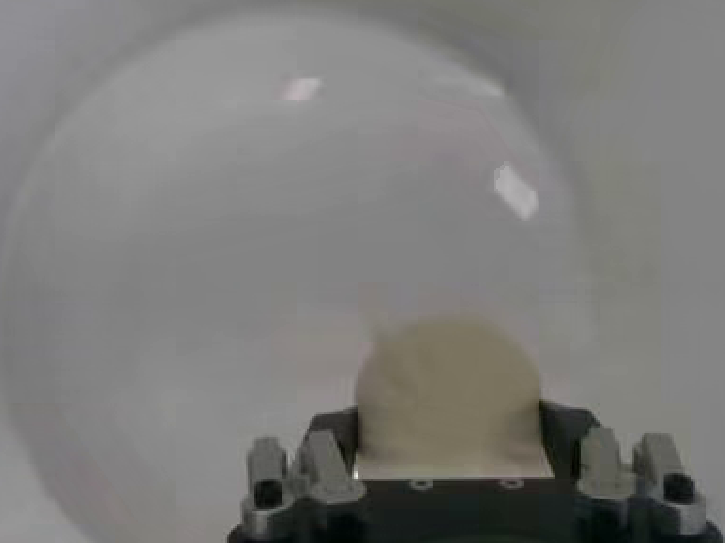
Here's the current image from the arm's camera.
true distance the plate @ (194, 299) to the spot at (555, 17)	0.278 m
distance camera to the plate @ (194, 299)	0.334 m
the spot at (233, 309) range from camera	0.339 m
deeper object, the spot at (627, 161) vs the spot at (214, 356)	The spot at (627, 161)
